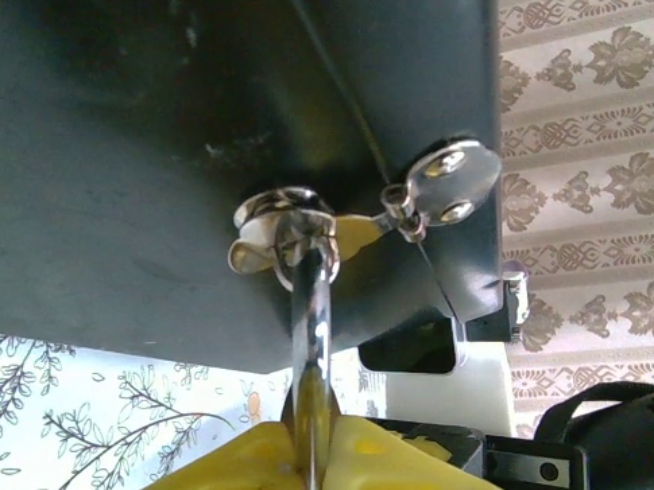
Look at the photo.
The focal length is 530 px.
Report the depth value at the surface at (517, 226). (in centimeters) Tell me briefly. Answer: Maybe 62.2 cm.
Depth estimate for the surface at (379, 206), please. (in centimeters) Answer in a sentence. Answer: It's 9.2 cm away.
What's the distance from my viewpoint to the surface at (560, 8)? (in centimeters) Tell me briefly. Answer: Approximately 61.3 cm.
Tell me which of the surface at (371, 284) and the surface at (418, 82) is more distant from the lens. Answer in a sentence. Answer: That's the surface at (371, 284).
Please tell me the depth of the surface at (631, 0) as seen from the camera. (in centimeters) Tell me briefly. Answer: Looks like 59.3 cm.
